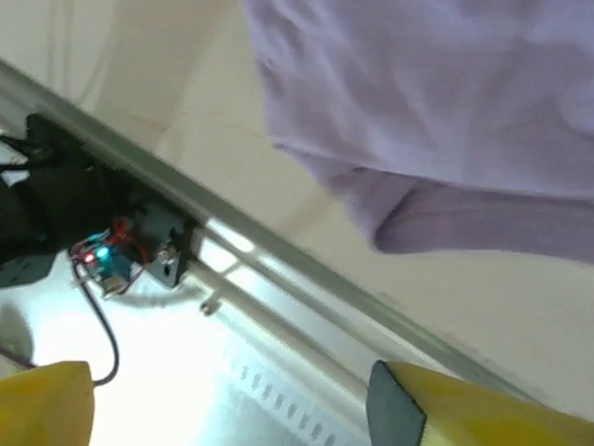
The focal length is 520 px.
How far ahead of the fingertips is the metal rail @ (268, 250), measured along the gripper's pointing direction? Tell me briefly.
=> About 0.211 meters.
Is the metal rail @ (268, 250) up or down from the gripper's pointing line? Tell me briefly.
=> The gripper should go down.
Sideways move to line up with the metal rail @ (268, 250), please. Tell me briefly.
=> For the metal rail @ (268, 250): 0.023 meters right.
